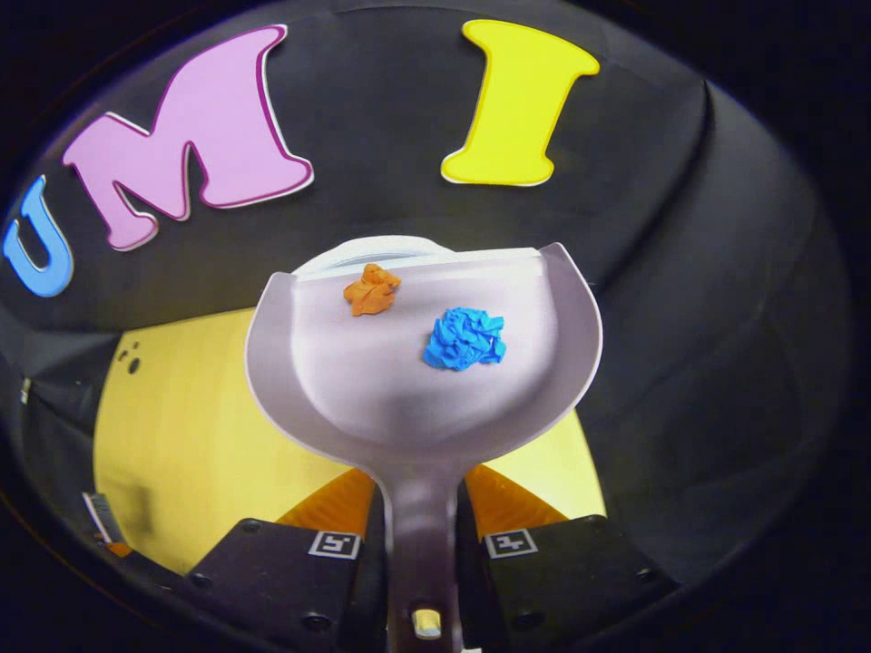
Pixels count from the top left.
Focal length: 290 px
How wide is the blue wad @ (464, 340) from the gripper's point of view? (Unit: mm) 45 mm.
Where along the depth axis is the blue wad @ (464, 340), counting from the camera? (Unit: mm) 169 mm.
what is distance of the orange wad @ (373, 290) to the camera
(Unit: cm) 19 cm.
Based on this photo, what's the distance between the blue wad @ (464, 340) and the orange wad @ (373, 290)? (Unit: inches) 3 in.
